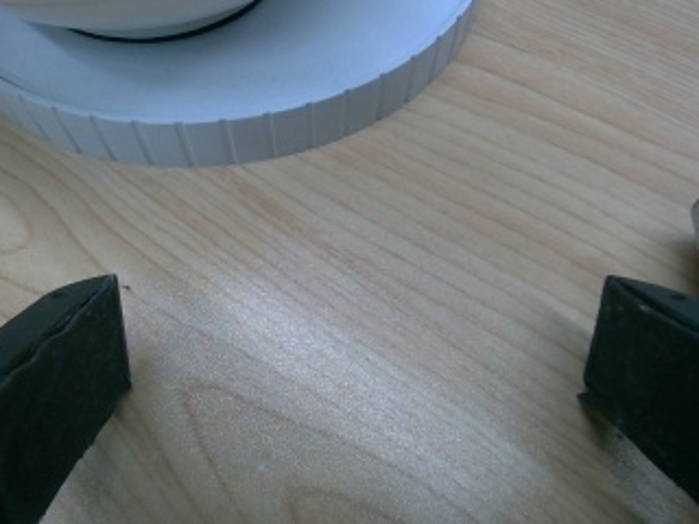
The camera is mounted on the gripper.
- point (374,407) camera range (centimetres): 9.4
- farther item, point (453,79) vs point (49,483): point (453,79)
- point (121,210) distance to camera (centimetres): 11.0
- point (221,293) depth estimate (centimetres): 10.2
